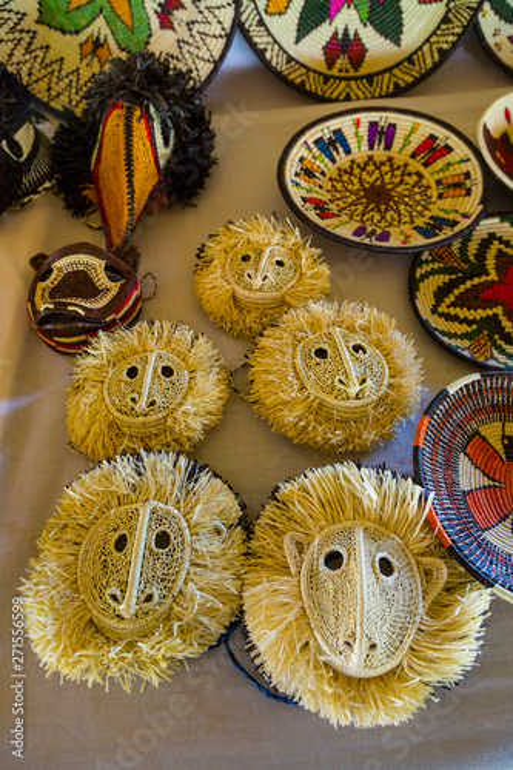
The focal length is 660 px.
Operator: Tell me how long the colorful woven basket near x=384, y=179 is, end to end. Give it in centimetres.
Robot: It's about 25.9 cm long.
Operator: Please check if the lion face mask near x=358, y=598's width goes beyond 40 cm. Yes or no?
Robot: No
Operator: Determine whether the small woven straw mask near x=335, y=376 is narrower than 10 cm. Yes or no?
Robot: No
